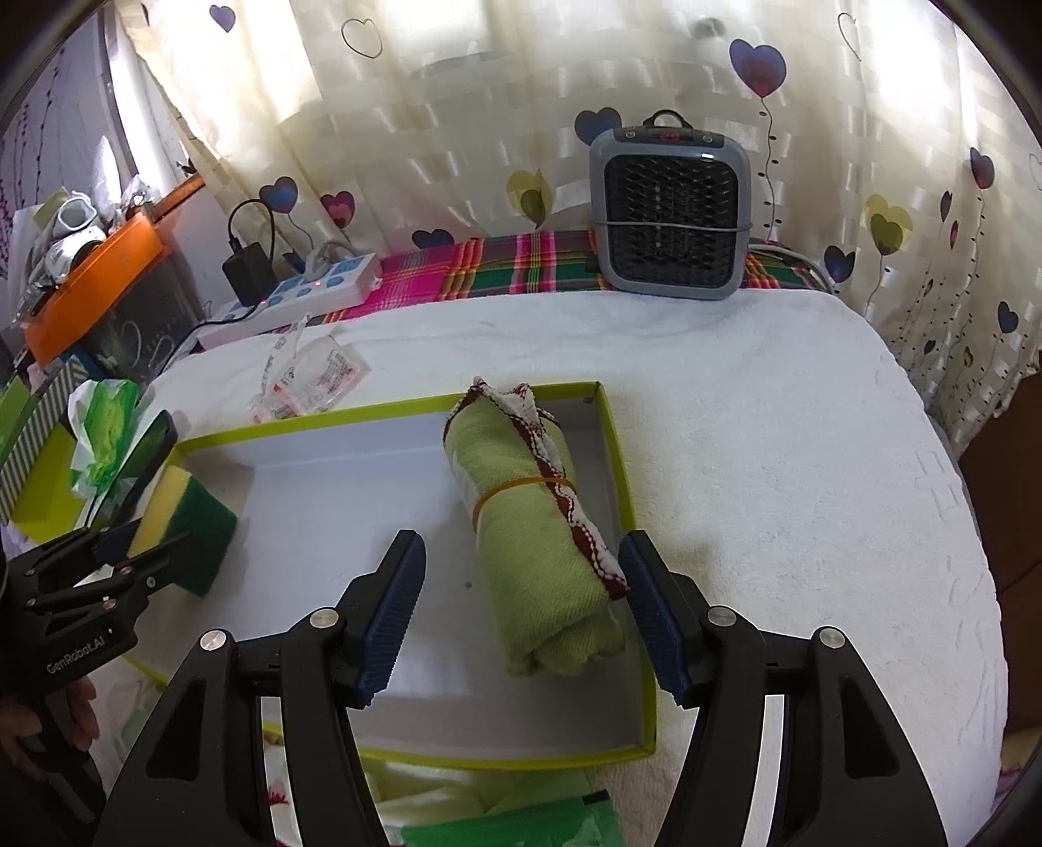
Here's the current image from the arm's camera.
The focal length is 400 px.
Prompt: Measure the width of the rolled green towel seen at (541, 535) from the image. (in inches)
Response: The rolled green towel seen at (541, 535) is roughly 1.4 inches across.

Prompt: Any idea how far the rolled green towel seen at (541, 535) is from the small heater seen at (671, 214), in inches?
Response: The 3D distance between the rolled green towel seen at (541, 535) and the small heater seen at (671, 214) comes to 9.4 inches.

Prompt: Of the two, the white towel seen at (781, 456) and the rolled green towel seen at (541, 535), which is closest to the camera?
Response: Of the white towel seen at (781, 456) and the rolled green towel seen at (541, 535), the lower depth value goes to the rolled green towel.

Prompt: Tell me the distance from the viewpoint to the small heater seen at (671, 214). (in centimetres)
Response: The small heater seen at (671, 214) lies at roughly 23.2 centimetres from the camera.

